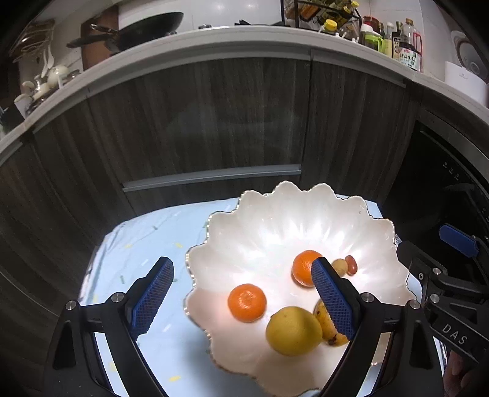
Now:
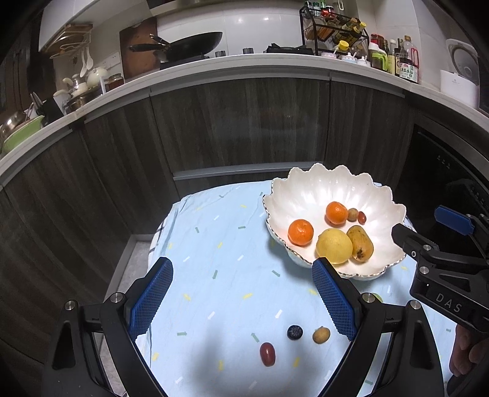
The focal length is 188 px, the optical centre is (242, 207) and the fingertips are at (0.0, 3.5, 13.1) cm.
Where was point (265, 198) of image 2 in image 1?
[190, 253]
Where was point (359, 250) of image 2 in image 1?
[332, 337]
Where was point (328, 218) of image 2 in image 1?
[295, 277]
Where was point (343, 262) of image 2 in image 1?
[309, 350]
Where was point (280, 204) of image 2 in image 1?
[221, 251]
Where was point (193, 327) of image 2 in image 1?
out of view
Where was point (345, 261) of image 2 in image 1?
[312, 348]
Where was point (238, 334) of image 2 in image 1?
out of view
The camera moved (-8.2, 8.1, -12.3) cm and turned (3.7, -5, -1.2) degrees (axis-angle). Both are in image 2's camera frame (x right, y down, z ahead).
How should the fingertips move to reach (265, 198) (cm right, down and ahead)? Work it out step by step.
Same point in image 1: (190, 253)
Lens distortion: small
With the camera's turn undone = (190, 253) rotated by (-3.7, 5, 1.2) degrees = (205, 264)
Disparity in y = 264 − 198 = 66 px
Pixels from centre = 264 − 207 = 57 px
Depth = (focal length × move down − pixels from centre × move ahead) ÷ disparity = (188 × 8.1 − 57 × (-12.3)) ÷ 66 = (1522.8 − (-701.1)) ÷ 66 = 2223.9 ÷ 66 = 33.7 cm
Right of the camera ≈ 4.2 cm
Down from the camera ≈ -1.8 cm
Offset = (right, down, depth) − fingertips = (4.2, -1.8, 33.7) − (0.0, 3.5, 13.1) = (4.2, -5.3, 20.6) cm
Is that point where the fingertips would close? no
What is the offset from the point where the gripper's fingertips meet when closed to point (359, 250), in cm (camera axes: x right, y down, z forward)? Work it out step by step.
Same point in image 1: (332, 337)
Lens distortion: too large to triangulate
Estimated depth ≈ 25.3 cm
Right of the camera ≈ 18.8 cm
Down from the camera ≈ 6.8 cm
Offset = (right, down, depth) − fingertips = (18.8, 6.8, 25.3) − (0.0, 3.5, 13.1) = (18.8, 3.3, 12.2) cm
Is that point where the fingertips would close? no
